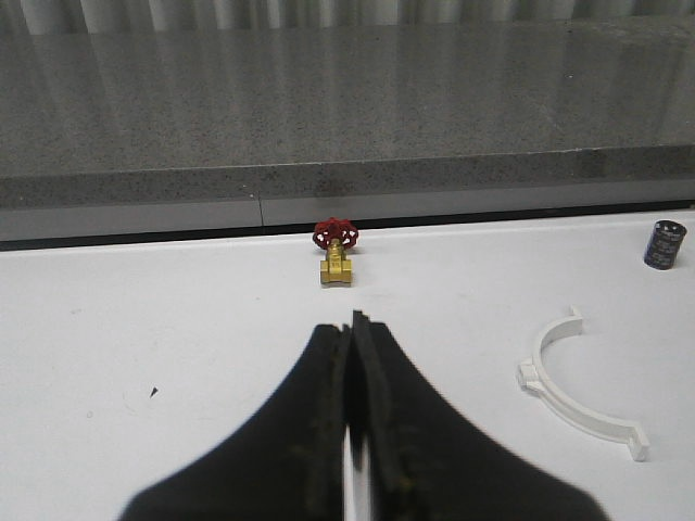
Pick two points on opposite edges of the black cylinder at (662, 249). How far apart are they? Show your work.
True size ≈ 5.3 cm
Edges: (656, 268), (673, 221)
Apparent size = √((673 - 656)² + (268 - 221)²) = 50 px
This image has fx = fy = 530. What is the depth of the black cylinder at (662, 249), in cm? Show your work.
Distance = focal length × true size / apparent size = 530 × 5.3 / 50 = 56.2 cm
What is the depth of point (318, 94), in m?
0.764
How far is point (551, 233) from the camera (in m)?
0.634
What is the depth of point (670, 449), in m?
0.400
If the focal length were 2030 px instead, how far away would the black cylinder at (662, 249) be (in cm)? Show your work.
Distance = focal length × true size / apparent size = 2030 × 5.3 / 50 = 215.2 cm
